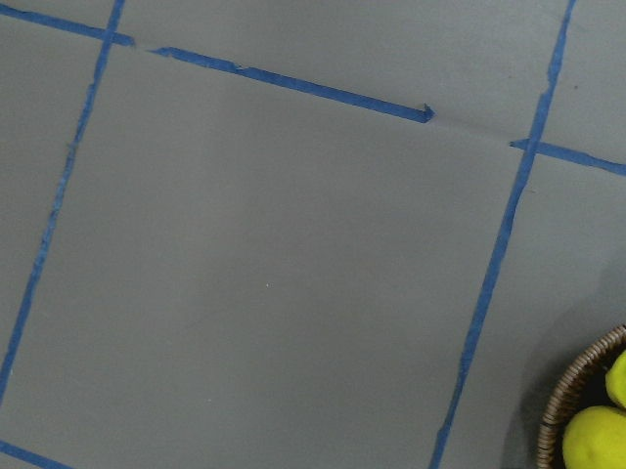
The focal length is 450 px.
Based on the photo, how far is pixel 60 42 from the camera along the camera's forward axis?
42.8 cm

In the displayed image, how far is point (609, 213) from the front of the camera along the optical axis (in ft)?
1.231

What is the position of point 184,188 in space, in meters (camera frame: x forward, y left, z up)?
(0.412, 0.118, 0.041)

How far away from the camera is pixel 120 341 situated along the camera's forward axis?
0.414m

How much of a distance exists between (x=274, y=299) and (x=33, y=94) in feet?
0.989

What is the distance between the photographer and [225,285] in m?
0.406

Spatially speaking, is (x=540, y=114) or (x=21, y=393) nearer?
(x=540, y=114)

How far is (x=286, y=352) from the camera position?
0.399m

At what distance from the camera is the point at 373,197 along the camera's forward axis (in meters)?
0.395

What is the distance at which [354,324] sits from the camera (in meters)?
0.393

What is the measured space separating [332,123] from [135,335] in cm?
26.2

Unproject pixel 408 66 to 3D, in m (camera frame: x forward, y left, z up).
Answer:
(0.395, -0.082, 0.145)

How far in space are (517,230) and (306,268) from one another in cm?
18.3

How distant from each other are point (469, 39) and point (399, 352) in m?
0.277

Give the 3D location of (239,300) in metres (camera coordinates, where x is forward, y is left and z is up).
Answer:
(0.404, 0.067, -0.060)

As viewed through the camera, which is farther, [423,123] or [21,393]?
[21,393]

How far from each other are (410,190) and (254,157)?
141 millimetres

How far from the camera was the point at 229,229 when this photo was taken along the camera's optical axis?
407 mm

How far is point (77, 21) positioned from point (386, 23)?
0.290m

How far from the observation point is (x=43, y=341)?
421 millimetres
